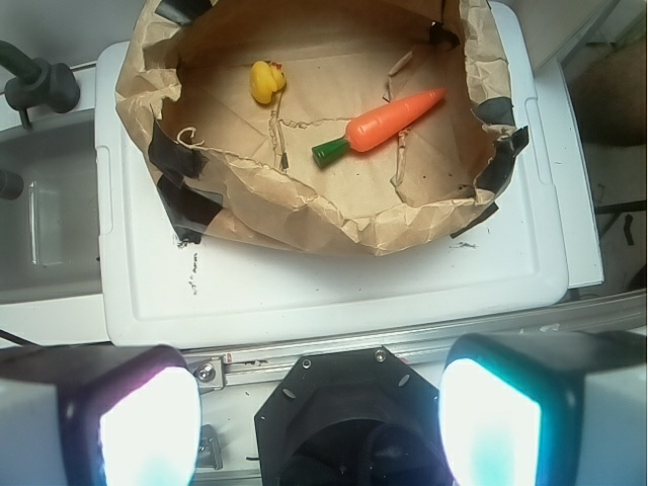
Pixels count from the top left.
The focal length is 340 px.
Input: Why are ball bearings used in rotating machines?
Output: Ball bearings reduce friction between moving parts so that they turn smoothly and wear more slowly.
Input: what depth is the carrot seen at (x=390, y=123) at
I need it in meters. Roughly is fine. Format: JSON
Output: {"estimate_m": 0.28}
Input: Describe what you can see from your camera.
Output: I see a crumpled brown paper container holding a toy carrot and a small yellow duck, resting on a white plastic surface. A grey sink-like basin is on the left, and parts of a gripper with two brightly glowing areas are at the bottom of the view.
Input: At what distance from the camera does the point seen at (x=304, y=288) appear? I need it in meters. Roughly is fine. Format: JSON
Output: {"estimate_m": 0.28}
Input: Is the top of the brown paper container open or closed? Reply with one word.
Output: Open
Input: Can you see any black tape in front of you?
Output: Yes, there are pieces of black tape around the rim of the brown paper container.
